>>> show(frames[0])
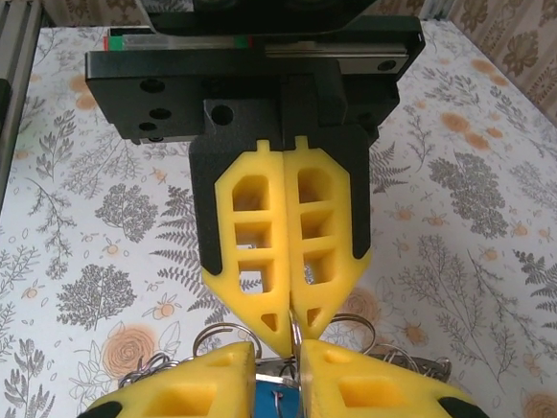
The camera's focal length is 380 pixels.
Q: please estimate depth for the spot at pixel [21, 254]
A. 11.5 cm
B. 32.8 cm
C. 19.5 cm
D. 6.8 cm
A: B.
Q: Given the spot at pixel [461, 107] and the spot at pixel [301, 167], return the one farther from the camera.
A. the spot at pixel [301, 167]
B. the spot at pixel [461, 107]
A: B.
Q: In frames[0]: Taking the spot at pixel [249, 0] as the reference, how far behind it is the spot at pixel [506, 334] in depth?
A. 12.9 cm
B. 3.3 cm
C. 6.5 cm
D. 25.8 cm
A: D.
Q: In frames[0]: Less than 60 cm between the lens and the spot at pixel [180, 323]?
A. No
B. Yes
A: B.
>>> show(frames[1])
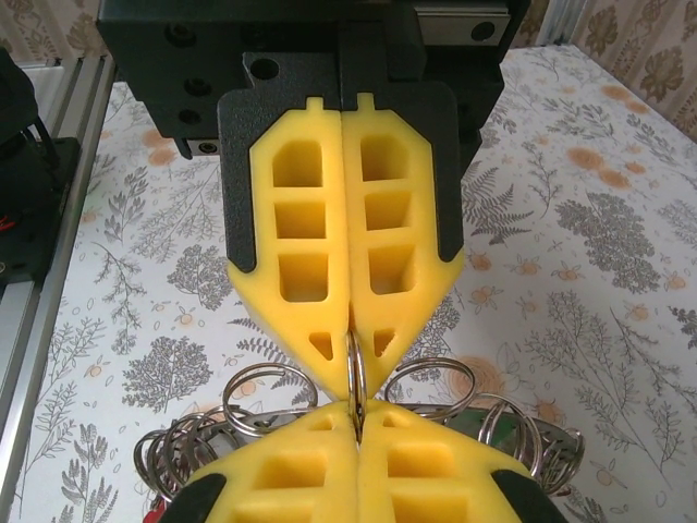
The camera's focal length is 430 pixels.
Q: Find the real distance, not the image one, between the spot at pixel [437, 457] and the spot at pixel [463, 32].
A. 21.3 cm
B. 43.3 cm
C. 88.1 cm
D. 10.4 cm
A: D.
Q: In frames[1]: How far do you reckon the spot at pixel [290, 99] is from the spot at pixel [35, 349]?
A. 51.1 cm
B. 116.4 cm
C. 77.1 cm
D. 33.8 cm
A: D.
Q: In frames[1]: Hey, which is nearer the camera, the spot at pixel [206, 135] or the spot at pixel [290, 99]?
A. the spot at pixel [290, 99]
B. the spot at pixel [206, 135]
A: A.
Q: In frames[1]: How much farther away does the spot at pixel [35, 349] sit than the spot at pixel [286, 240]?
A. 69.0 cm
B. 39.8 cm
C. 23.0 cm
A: C.
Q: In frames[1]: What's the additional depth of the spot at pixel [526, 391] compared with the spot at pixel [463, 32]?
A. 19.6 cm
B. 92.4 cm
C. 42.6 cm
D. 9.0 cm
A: A.
